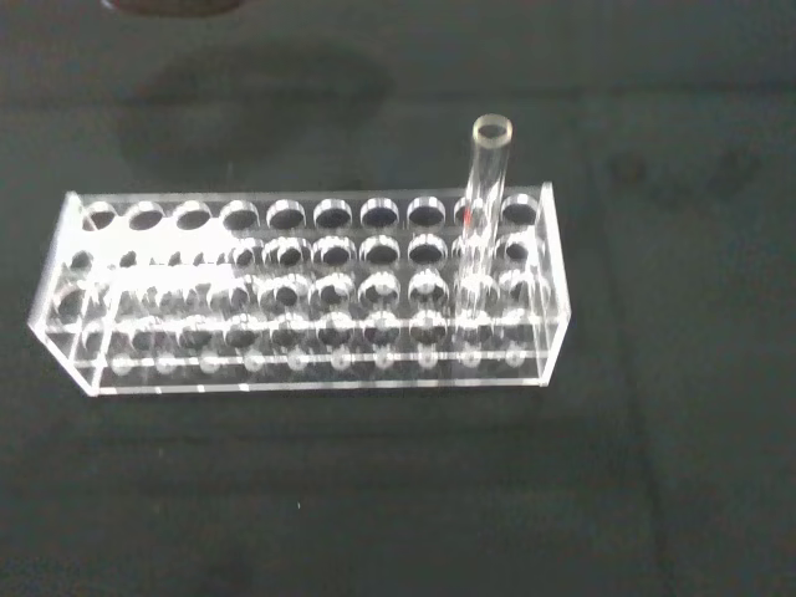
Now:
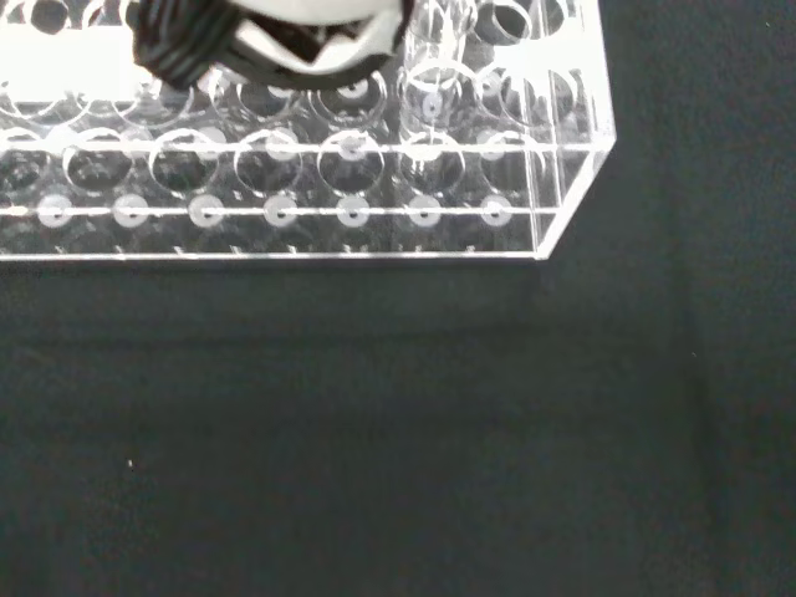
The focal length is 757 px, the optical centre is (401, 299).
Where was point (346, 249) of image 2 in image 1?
[423, 380]
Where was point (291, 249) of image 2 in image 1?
[390, 380]
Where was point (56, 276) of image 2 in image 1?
[251, 398]
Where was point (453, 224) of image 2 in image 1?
[488, 364]
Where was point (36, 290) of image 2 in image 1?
[240, 406]
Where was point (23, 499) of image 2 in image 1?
[235, 528]
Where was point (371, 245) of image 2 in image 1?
[438, 378]
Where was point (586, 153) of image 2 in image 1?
[558, 321]
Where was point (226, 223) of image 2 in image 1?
[352, 366]
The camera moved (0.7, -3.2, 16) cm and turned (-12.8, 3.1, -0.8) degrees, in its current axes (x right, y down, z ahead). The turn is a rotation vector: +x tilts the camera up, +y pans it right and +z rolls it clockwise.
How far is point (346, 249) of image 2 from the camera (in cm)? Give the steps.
Match in image 1: (423, 380)
Lens distortion: small
With the camera's turn undone = (423, 380) rotated by (12.8, -3.1, 0.8) degrees = (382, 210)
Disparity in y = 210 - 249 = -39 px
Pixels from centre = 210 - 299 = -89 px
Depth = (focal length × move down - pixels from centre × move ahead) / disparity = (757 × (-3.2) - (-89) × 16) / (-39) = (-2422.4 - (-1424)) / (-39) = -998.4 / (-39) = 25.6 cm
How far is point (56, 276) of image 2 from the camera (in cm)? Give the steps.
Match in image 1: (251, 398)
Lens distortion: small
With the camera's turn undone = (251, 398) rotated by (12.8, -3.1, 0.8) degrees = (208, 226)
Disparity in x = 208 - 56 = 152 px
Pixels from centre = 208 - 401 = -193 px
Depth = (focal length × move right - pixels from centre × move ahead) / disparity = (757 × 0.7 - (-193) × 16) / 152 = (529.9 - (-3088)) / 152 = 3617.9 / 152 = 23.8 cm
